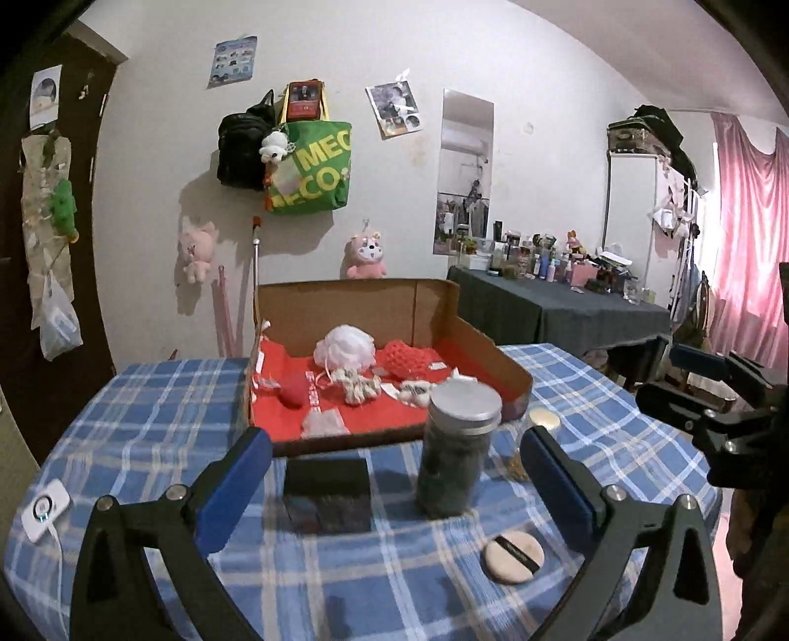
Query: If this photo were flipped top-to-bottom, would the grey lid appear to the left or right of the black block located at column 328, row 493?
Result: Right
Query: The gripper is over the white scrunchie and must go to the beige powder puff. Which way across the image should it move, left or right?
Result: Right
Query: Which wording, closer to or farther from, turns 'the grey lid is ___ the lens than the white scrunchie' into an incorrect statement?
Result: Farther from
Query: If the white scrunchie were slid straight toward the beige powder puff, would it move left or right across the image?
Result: Right
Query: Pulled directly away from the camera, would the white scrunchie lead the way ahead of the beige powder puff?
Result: Yes
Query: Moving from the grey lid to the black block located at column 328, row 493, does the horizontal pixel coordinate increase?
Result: No
